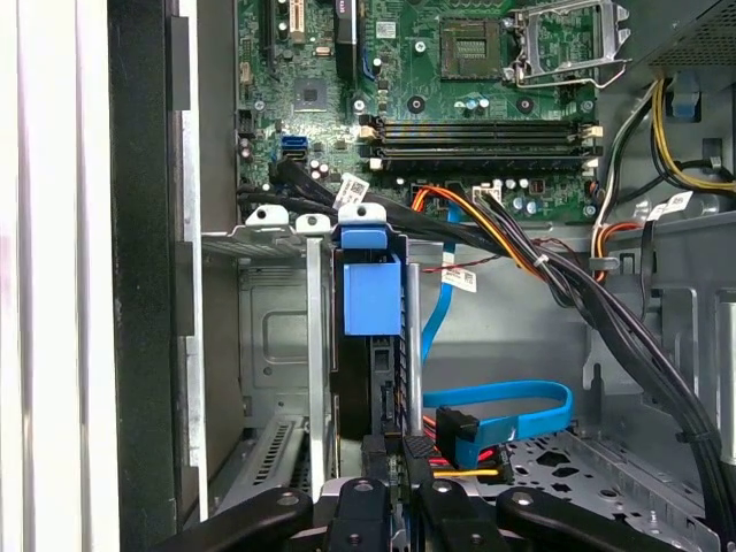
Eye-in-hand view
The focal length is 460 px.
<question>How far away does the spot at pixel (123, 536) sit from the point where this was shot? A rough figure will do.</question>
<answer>Approx. 15 centimetres.</answer>
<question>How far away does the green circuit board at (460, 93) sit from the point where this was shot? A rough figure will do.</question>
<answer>Approx. 31 centimetres.</answer>
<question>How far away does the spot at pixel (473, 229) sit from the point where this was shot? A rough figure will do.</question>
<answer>Approx. 26 centimetres.</answer>
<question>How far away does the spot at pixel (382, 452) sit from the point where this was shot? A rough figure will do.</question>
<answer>Approx. 14 centimetres.</answer>
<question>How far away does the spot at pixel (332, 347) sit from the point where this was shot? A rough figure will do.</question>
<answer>Approx. 17 centimetres.</answer>
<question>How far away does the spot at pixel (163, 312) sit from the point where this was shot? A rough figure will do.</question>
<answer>Approx. 15 centimetres.</answer>
